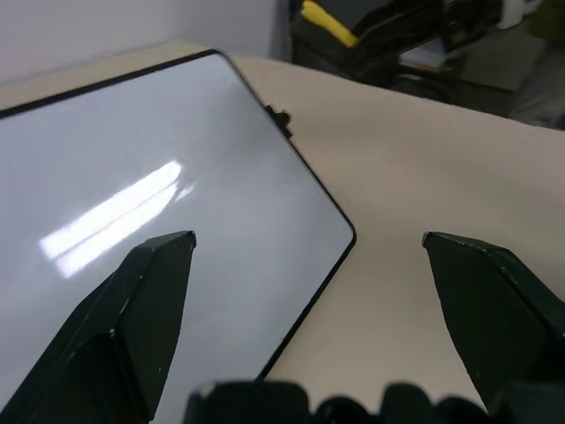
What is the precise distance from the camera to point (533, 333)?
0.062 meters

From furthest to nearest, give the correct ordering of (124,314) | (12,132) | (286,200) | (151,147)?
1. (286,200)
2. (151,147)
3. (12,132)
4. (124,314)

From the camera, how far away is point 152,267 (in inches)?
2.84

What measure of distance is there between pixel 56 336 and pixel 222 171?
18.7 cm

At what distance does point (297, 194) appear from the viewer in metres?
0.276

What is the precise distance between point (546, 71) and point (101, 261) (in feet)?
3.761

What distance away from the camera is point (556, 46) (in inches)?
34.34

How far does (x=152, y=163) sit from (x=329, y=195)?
14.9 cm

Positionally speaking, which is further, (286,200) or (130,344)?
(286,200)

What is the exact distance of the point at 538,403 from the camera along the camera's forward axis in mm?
51

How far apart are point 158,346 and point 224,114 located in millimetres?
210

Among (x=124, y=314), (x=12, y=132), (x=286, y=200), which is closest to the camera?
(x=124, y=314)

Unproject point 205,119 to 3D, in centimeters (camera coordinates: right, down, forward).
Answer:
(-5.5, -6.6, 24.4)

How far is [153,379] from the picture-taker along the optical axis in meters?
0.070

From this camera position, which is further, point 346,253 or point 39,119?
point 346,253

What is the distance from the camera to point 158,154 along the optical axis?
213 millimetres

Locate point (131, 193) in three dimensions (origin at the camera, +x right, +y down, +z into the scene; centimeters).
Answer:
(-8.5, -1.1, 19.5)

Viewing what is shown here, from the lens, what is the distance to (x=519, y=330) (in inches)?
2.57

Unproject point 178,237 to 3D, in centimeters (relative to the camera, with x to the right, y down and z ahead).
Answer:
(-2.8, 0.6, 9.4)

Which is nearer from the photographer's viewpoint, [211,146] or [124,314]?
[124,314]

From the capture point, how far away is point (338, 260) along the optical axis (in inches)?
10.85

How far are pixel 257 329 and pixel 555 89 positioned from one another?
3.481 ft

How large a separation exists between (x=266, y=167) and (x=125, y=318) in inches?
8.32
